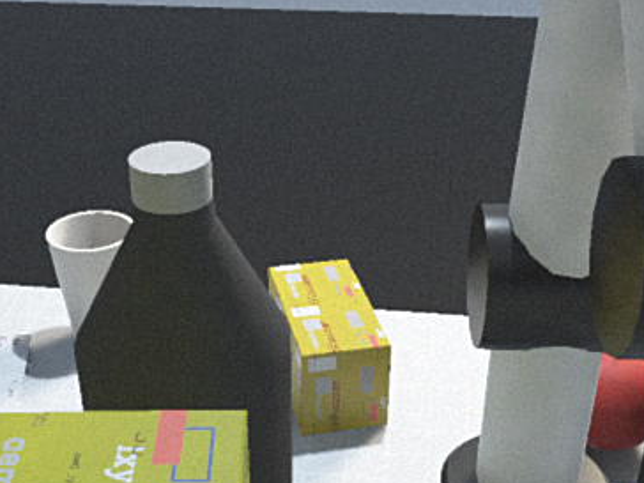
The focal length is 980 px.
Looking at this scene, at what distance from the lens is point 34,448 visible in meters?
0.23

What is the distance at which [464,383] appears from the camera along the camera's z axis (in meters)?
0.76

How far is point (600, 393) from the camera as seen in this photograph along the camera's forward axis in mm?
657

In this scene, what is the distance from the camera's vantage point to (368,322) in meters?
0.71

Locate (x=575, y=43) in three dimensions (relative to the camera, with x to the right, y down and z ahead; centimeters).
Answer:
(11.0, -8.5, 43.5)

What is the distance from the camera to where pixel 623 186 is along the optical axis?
38.6cm

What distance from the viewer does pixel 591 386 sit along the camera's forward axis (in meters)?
0.56

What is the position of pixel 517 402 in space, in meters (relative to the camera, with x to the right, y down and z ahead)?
(0.111, 0.091, 0.555)

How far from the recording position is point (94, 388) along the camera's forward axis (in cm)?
37.1

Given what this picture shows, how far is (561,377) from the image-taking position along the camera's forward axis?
0.54m

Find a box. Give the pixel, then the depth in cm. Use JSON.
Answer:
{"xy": [333, 347], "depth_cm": 67.9}
